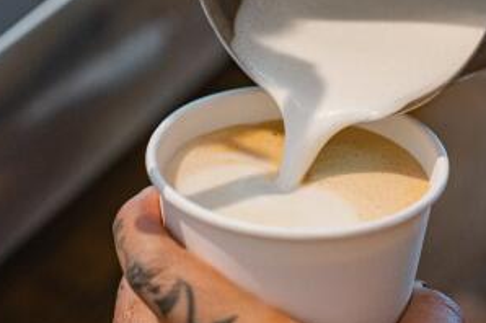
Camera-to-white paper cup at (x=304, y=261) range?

It's 54.2cm away.

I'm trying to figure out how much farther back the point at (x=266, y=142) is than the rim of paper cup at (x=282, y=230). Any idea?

by 9.4cm

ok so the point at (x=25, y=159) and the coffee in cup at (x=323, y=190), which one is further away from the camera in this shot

The point at (x=25, y=159) is deeper.

